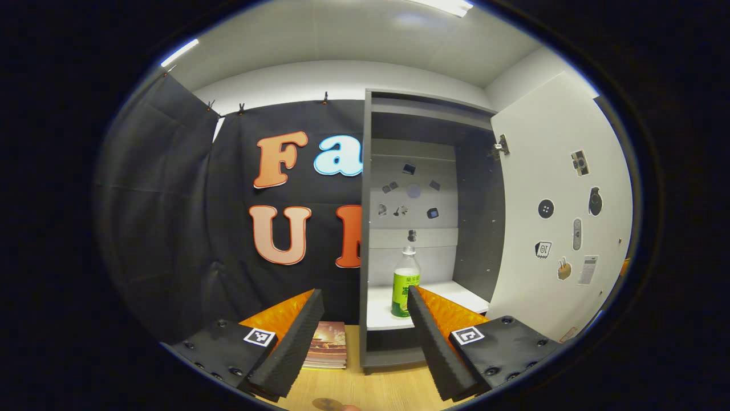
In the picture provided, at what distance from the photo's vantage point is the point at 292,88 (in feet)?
3.469

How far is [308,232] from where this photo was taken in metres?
0.820

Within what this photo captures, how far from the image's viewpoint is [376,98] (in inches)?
14.93

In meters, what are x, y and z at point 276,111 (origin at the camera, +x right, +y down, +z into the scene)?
(-0.555, -0.689, 0.894)

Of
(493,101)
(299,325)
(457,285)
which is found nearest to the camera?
(299,325)

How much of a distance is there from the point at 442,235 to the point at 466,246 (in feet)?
0.346

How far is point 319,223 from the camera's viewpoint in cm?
82.6

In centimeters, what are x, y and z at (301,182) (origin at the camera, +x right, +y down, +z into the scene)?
(-30.7, -14.1, 84.6)

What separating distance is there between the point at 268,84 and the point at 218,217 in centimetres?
125.5

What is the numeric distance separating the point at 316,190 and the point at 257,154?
439mm

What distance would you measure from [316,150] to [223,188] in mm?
598

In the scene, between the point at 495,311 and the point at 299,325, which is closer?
the point at 299,325

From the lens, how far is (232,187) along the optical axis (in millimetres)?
826

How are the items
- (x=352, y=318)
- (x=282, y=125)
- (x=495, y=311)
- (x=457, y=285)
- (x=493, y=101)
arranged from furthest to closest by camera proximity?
1. (x=493, y=101)
2. (x=282, y=125)
3. (x=352, y=318)
4. (x=457, y=285)
5. (x=495, y=311)

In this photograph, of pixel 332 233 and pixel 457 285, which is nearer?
pixel 457 285

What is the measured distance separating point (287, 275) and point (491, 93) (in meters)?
2.970

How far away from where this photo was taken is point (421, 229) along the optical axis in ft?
2.134

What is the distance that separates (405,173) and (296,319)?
678 mm

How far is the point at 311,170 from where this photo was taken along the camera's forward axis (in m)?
0.855

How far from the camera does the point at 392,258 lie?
0.648 m

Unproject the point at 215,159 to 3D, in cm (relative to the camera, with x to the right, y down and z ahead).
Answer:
(-89.0, -32.6, 77.5)

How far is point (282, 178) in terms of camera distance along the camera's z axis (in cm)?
84.3
